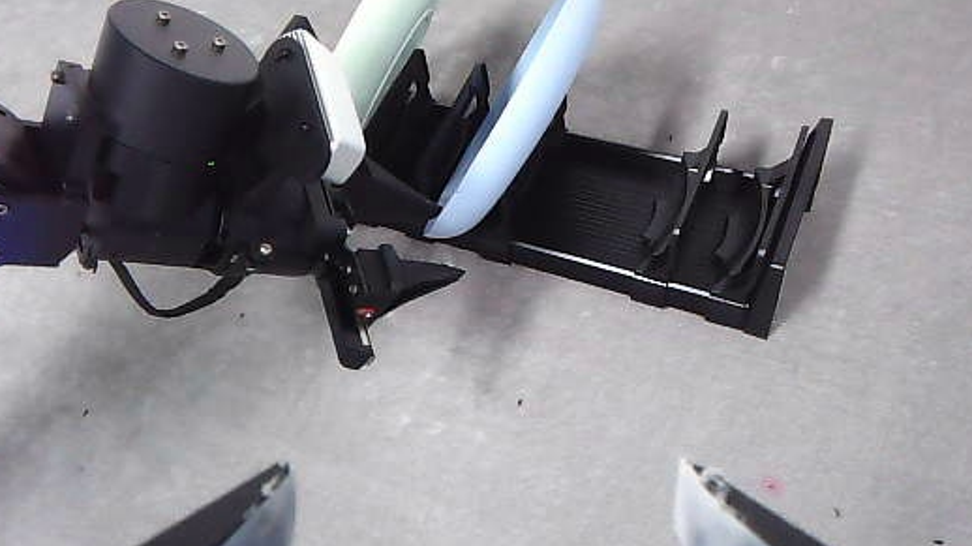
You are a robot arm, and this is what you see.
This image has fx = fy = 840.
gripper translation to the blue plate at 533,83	right: 2 cm, up: 3 cm, forward: 35 cm
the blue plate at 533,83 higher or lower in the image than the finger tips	higher
